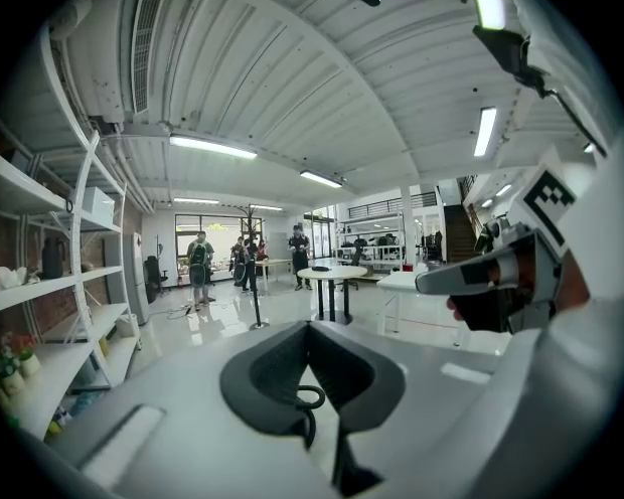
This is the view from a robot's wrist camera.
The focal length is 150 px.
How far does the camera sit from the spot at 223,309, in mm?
2453mm

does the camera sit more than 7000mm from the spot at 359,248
No

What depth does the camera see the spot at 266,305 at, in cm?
268.3cm

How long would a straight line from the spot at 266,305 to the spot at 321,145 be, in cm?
300.4cm

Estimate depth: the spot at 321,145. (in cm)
227.5cm

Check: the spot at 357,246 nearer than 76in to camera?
No

